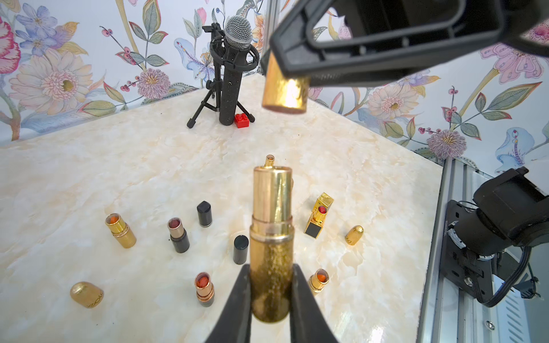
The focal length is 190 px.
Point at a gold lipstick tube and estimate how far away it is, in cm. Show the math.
Location: (271, 229)
Edges: (270, 322), (273, 166)
Apparent size = √((273 − 270)² + (322 − 166)²) = 156 px
True size ≈ 6.3 cm
Depth = focal length × true size ÷ apparent size = 190 × 6.3 ÷ 156 = 7.7 cm
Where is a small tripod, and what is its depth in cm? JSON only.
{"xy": [214, 85], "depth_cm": 47.8}
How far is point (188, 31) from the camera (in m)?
0.553
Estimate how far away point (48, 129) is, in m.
0.430
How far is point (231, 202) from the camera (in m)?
0.356
